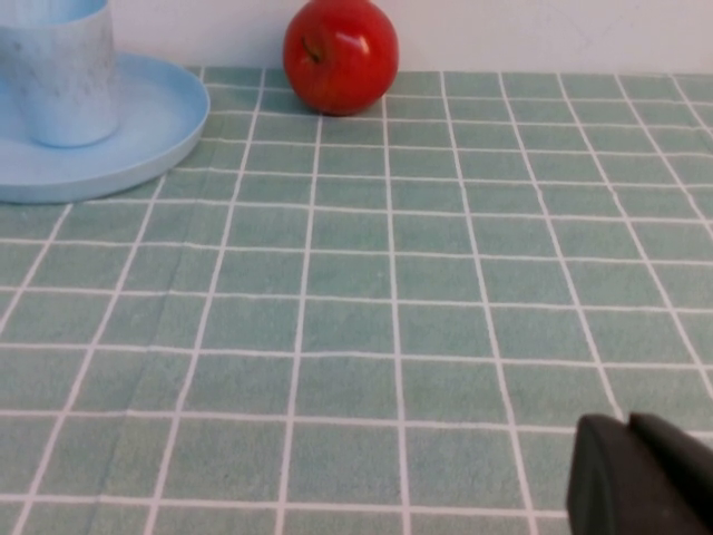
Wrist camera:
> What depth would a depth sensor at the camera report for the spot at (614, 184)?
420 millimetres
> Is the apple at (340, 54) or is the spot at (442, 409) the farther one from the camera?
the apple at (340, 54)
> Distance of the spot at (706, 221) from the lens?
397 millimetres
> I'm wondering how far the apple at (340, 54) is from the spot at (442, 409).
244 millimetres
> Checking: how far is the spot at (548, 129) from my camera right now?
464 millimetres
